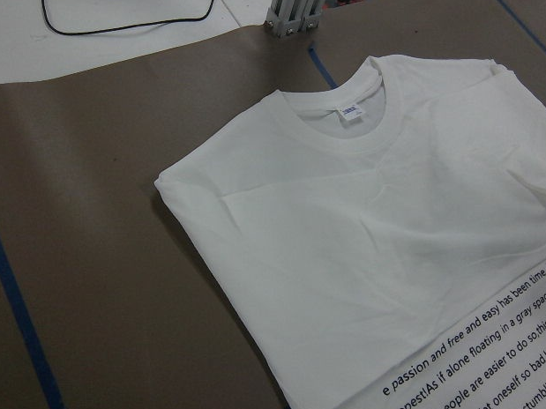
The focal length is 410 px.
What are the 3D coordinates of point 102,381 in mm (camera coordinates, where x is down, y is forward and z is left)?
(139, 323, 134)

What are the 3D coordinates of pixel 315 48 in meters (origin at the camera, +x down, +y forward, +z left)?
(-0.206, 0.539, -0.056)

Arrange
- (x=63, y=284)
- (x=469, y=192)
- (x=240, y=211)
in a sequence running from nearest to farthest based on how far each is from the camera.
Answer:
(x=63, y=284)
(x=240, y=211)
(x=469, y=192)

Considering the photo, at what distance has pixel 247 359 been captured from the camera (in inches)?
13.89

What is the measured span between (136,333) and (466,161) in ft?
1.380

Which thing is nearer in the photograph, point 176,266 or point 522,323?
point 176,266

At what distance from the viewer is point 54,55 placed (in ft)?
1.875

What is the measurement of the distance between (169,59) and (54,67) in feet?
0.653

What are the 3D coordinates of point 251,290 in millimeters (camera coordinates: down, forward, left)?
(79, 378, 19)

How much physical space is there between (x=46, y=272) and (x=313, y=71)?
374 mm

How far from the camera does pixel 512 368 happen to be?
15.77 inches

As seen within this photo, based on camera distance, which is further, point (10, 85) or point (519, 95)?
point (519, 95)

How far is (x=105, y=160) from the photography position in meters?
0.405

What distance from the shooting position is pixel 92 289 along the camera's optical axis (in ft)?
1.149

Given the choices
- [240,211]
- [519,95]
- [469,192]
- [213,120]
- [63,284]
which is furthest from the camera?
[519,95]

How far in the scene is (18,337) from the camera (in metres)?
0.323

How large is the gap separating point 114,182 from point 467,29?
0.569 m

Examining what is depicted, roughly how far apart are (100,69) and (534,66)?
0.626 metres

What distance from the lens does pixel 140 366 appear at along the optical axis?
0.333m

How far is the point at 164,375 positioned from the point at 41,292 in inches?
4.85

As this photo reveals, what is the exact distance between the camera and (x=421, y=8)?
62.9cm

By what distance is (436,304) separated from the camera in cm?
40.9

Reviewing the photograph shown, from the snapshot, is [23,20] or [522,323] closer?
[522,323]
